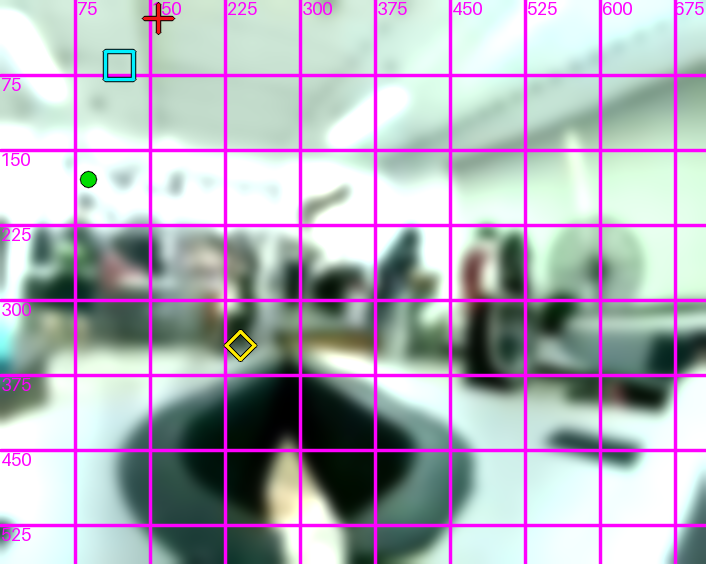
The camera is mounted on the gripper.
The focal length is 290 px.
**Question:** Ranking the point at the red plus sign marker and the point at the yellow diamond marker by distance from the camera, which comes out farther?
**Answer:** point at the yellow diamond marker

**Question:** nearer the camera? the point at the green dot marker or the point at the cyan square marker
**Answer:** point at the cyan square marker

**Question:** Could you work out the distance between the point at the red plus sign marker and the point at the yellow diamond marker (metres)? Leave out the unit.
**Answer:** 2.9

